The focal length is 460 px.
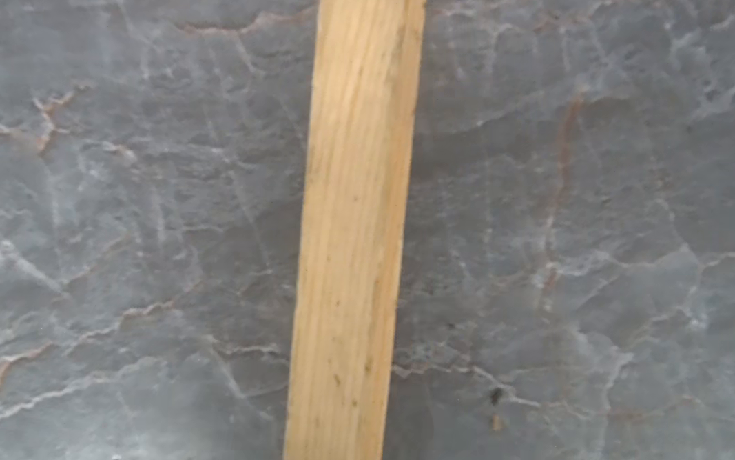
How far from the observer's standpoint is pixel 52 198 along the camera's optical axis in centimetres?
9.2

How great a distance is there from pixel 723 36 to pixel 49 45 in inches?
5.42

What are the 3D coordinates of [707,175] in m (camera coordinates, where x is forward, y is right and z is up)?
(0.107, 0.070, 0.010)

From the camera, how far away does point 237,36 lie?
3.73 inches

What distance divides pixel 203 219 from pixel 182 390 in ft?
0.116

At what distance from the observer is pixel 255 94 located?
0.315 ft

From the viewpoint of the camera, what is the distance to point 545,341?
0.105m

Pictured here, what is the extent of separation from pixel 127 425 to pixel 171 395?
12 millimetres

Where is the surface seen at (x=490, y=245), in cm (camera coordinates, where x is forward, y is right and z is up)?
(10.3, 2.5, -0.3)

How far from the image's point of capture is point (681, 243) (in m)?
0.107

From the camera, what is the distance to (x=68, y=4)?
0.091 meters

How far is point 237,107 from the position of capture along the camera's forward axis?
9.6 cm

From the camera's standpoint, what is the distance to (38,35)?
0.297 feet

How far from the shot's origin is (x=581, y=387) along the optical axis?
107 mm

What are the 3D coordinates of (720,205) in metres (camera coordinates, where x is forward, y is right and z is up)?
(0.108, 0.073, 0.004)

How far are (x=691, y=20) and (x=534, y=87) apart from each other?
0.034 m

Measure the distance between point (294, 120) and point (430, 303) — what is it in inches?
1.82

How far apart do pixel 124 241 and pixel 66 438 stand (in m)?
0.044
